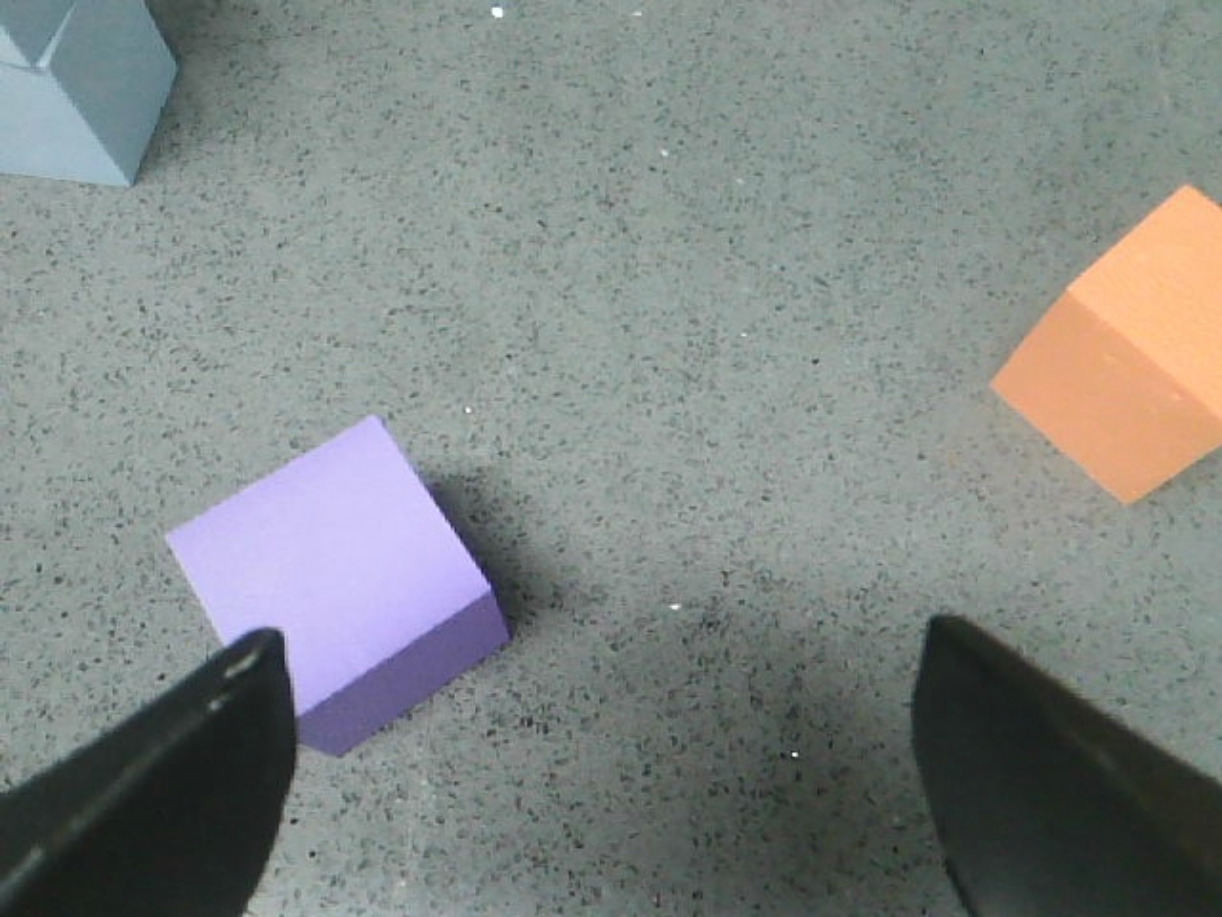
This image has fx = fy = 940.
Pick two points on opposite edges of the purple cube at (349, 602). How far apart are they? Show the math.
True span ~ 7.9 cm
Edges: (265, 477), (417, 704)
Span in the image = sqrt((417 - 265)**2 + (704 - 477)**2) = 273 px
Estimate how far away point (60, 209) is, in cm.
35.1
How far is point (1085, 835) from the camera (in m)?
0.081
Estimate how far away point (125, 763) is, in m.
0.083
